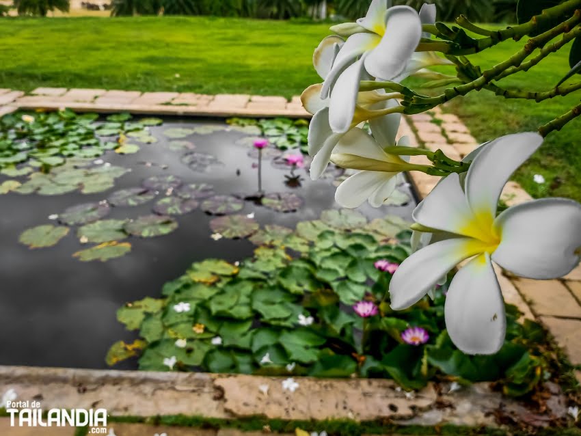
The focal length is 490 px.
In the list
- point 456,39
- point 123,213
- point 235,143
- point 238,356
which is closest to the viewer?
point 456,39

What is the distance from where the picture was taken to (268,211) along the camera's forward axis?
7.68 feet

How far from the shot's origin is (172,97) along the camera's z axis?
3730 millimetres

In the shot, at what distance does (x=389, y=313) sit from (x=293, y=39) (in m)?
5.38

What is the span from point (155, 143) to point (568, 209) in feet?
9.93

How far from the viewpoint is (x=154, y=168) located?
108 inches

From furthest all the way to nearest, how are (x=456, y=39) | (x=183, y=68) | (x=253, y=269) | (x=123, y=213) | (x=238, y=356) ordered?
(x=183, y=68) > (x=123, y=213) > (x=253, y=269) > (x=238, y=356) > (x=456, y=39)

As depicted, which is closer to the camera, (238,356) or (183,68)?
(238,356)

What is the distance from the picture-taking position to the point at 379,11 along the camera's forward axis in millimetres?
332

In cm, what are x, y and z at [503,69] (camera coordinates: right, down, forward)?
(15, -10, 34)

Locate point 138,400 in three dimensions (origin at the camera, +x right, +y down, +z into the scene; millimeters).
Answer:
(-369, 441, 1187)

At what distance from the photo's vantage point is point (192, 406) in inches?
46.1

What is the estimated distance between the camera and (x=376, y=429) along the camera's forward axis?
3.69 ft

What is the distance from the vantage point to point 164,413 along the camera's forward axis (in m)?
1.15

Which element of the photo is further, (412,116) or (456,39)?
(412,116)

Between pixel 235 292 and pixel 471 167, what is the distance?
1506 millimetres

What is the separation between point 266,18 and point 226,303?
28.3ft

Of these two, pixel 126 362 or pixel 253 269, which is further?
pixel 253 269

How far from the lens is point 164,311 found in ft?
5.37

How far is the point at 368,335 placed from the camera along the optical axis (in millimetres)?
1425

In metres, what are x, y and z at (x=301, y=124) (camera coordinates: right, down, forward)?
(0.08, -0.64, 3.35)

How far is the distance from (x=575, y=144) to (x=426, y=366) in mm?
2053

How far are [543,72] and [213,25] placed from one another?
15.7ft
